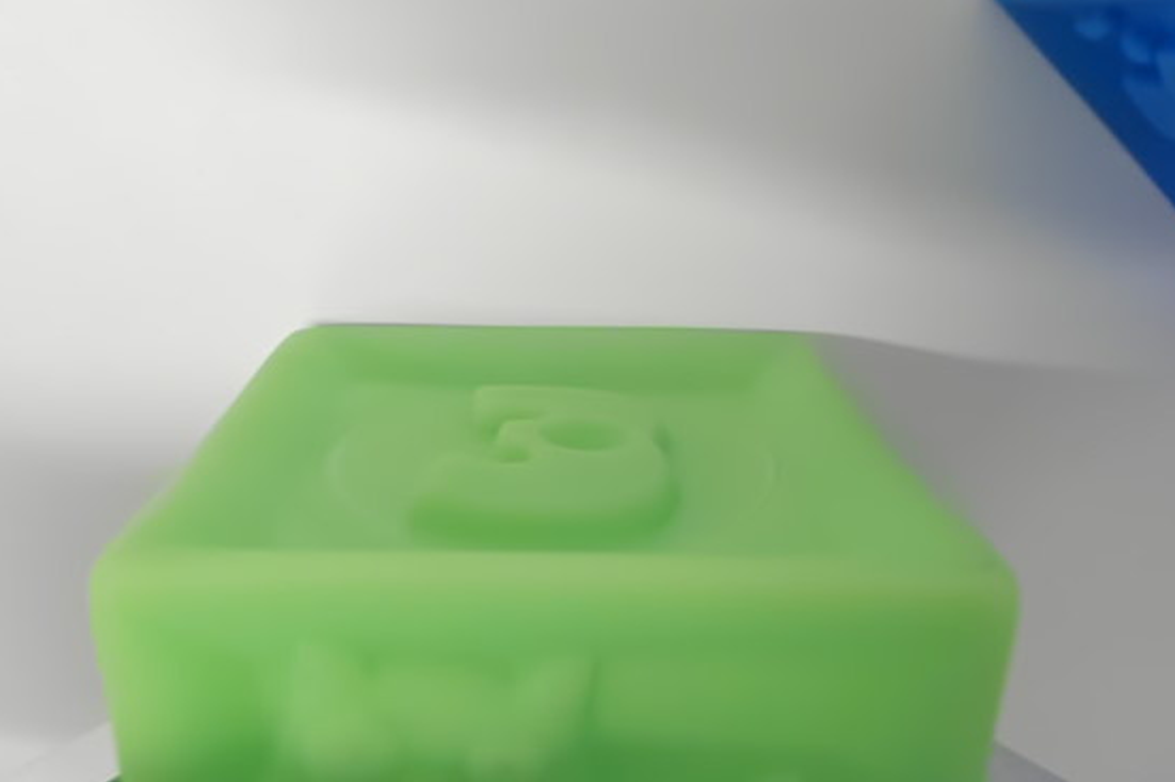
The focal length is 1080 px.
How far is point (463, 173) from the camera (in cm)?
11.0
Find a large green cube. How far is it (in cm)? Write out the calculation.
Pixel: (491, 606)
Endpoints: (94, 605), (1013, 605)
Size in pixels = 1013 - 94 = 919 px
True size ≈ 5.9 cm
Depth = focal length × true size / size in pixels = 1080 × 5.9 / 919 = 6.9 cm
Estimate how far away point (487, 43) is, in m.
0.106
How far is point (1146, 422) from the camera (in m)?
0.117
